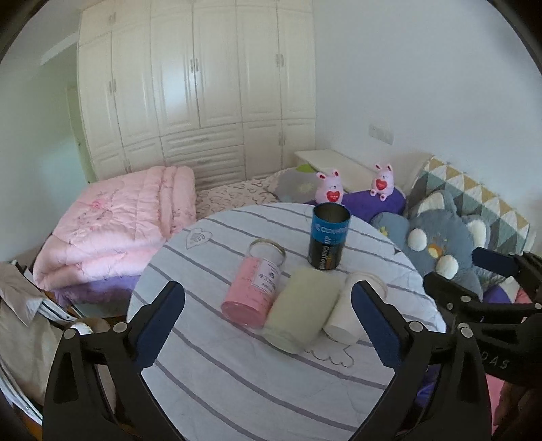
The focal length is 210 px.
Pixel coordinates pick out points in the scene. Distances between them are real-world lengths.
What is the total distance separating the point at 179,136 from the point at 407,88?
188.0 centimetres

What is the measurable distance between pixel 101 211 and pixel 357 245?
1217 millimetres

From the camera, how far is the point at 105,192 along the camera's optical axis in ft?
3.541

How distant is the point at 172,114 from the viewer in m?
1.580

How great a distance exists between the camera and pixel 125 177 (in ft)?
4.167

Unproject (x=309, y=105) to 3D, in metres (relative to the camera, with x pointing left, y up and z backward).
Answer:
(-0.451, 1.220, -1.896)

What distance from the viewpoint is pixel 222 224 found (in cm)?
49.1

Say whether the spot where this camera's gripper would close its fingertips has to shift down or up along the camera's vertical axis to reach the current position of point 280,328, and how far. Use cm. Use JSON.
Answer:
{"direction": "down", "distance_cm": 8.7}

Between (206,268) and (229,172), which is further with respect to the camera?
(229,172)

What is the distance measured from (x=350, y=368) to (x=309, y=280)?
140 mm

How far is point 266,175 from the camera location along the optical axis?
2.190 m

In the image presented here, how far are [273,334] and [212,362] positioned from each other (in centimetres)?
9.8

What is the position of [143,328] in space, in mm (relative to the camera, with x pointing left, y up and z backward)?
(48, -41, -64)

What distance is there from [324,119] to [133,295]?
2.099m

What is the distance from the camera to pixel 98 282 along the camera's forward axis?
0.733 metres

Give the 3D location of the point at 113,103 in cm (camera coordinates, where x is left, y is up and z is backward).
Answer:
(140.3, 110.2, -130.1)

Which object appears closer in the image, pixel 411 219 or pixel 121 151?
pixel 411 219

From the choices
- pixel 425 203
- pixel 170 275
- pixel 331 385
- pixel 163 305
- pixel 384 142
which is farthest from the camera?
pixel 384 142

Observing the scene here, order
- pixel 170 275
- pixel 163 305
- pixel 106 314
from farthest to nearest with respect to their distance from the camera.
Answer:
1. pixel 106 314
2. pixel 170 275
3. pixel 163 305

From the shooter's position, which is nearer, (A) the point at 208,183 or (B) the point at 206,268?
(B) the point at 206,268

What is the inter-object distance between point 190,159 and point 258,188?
31.16 inches

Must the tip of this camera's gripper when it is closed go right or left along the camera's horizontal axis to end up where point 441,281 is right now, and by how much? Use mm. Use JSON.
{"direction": "right", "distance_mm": 121}

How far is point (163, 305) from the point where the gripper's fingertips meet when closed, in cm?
6.7

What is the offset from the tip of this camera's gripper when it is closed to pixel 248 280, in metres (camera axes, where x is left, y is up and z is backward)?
(0.024, -0.043, -0.145)

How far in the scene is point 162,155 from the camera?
1.744 meters

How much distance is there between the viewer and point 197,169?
192.6cm

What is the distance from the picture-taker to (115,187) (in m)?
1.139
